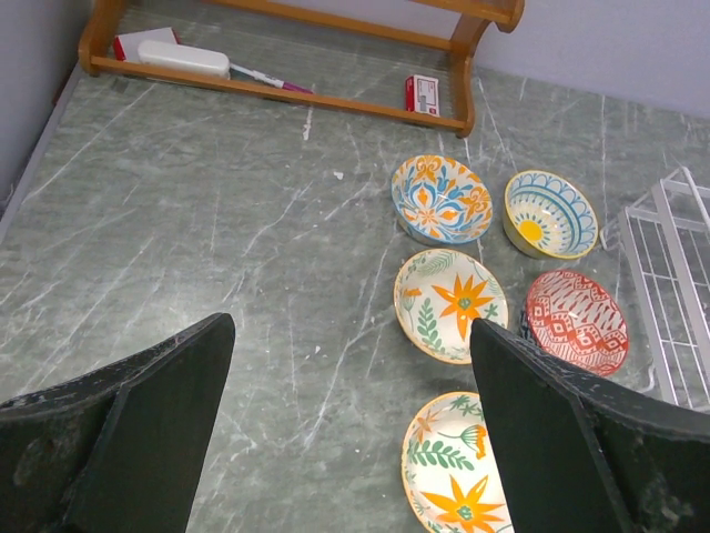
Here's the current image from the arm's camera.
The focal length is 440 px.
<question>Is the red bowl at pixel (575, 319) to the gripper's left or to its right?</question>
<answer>right</answer>
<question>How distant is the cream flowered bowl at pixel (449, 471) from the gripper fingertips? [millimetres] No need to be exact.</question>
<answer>313 mm</answer>
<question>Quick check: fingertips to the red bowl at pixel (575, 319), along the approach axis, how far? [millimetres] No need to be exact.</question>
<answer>197 mm</answer>
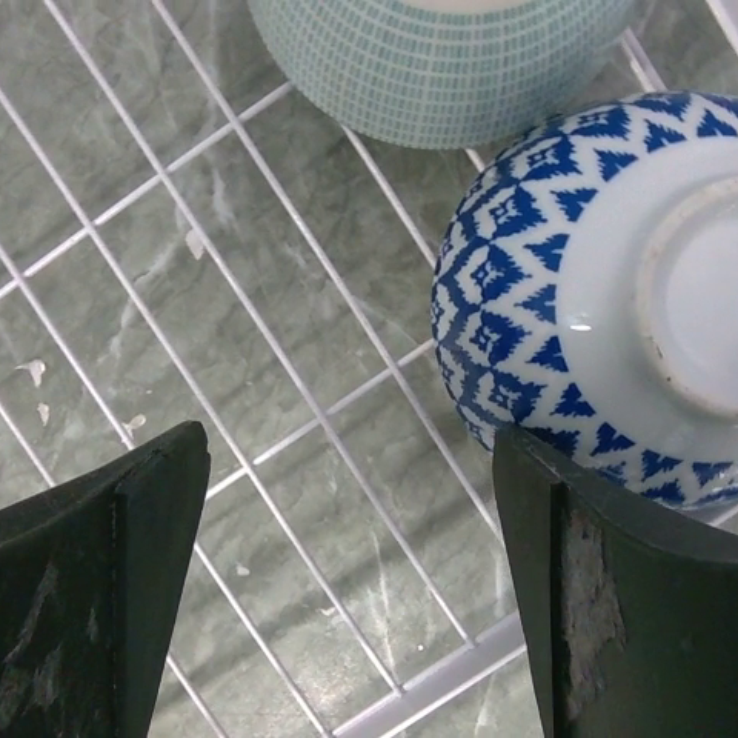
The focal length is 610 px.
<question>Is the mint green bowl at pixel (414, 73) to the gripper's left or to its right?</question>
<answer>right</answer>
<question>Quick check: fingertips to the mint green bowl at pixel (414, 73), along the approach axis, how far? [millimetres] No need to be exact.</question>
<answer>62 mm</answer>
